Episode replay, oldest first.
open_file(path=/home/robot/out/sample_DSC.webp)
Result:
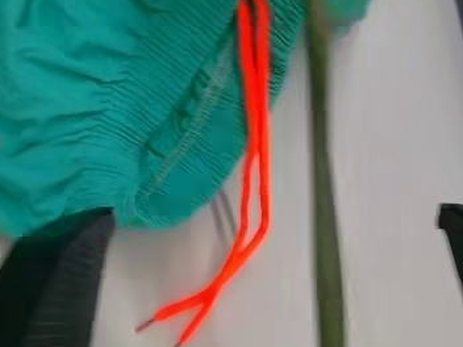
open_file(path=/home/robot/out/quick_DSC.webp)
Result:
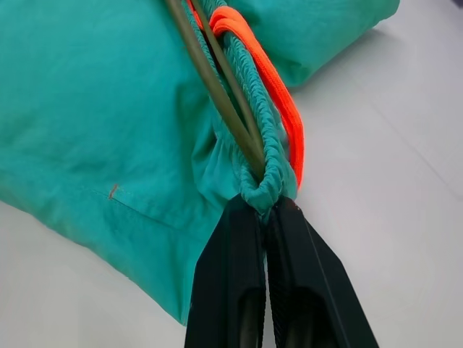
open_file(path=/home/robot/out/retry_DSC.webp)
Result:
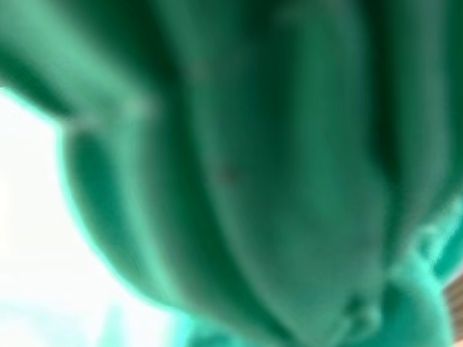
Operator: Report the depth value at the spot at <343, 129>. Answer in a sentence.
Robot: That's 5.3 cm.
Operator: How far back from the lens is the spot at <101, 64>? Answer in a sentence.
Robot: The camera is 4.4 cm from the spot at <101, 64>.
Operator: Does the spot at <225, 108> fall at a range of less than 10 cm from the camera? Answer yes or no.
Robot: Yes
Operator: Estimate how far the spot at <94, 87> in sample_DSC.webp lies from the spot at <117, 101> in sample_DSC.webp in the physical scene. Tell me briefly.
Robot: approx 1.1 cm
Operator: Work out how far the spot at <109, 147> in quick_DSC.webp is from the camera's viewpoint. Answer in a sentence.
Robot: That's 16.8 cm.
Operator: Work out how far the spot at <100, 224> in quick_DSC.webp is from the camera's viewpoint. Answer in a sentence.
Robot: The depth is 16.2 cm.
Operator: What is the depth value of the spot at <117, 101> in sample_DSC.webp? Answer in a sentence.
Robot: The camera is 21.5 cm from the spot at <117, 101> in sample_DSC.webp.
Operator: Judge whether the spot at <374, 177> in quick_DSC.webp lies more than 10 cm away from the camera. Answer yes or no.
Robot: Yes
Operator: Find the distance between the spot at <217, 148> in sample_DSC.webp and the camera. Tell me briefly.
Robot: Close to 21.4 cm.
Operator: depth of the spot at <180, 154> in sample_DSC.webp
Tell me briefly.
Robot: Estimated at 21.3 cm.
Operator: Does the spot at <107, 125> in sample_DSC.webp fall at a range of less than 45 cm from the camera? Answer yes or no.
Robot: Yes
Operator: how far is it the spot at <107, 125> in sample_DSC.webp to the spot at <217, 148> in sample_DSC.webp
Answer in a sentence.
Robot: I get 4.6 cm.
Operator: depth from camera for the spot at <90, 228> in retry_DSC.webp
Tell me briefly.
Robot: About 5.5 cm from the camera.
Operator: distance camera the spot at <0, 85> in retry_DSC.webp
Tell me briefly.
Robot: Looks like 4.9 cm.
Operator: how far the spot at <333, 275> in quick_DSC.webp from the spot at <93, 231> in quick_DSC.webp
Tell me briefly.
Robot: Best guess: 13.9 cm.
